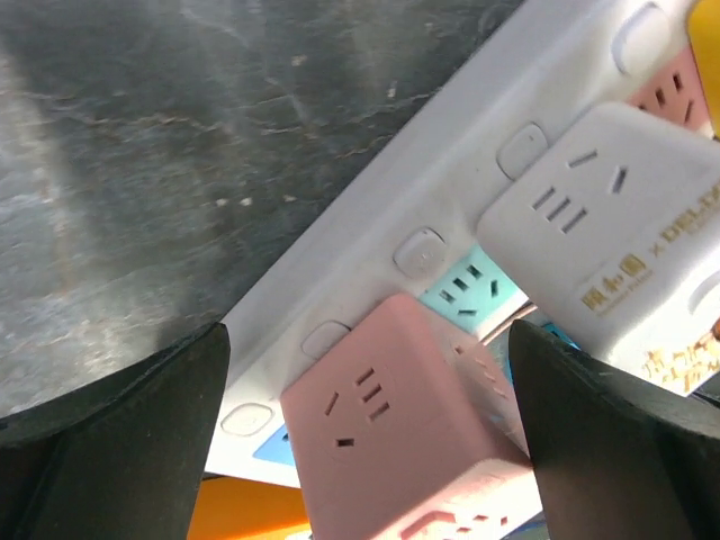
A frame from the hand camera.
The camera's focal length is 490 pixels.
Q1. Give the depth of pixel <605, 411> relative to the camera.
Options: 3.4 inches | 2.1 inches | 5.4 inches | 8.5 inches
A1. 3.4 inches

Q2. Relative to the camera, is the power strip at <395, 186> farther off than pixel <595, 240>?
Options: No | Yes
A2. Yes

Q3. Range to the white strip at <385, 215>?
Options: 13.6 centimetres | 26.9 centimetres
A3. 13.6 centimetres

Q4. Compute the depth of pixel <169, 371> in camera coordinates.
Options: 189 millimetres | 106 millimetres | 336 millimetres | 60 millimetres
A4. 106 millimetres

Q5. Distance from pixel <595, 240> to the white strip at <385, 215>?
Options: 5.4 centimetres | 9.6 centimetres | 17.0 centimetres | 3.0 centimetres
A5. 5.4 centimetres

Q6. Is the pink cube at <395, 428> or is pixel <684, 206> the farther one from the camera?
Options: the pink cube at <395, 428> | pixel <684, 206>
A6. the pink cube at <395, 428>

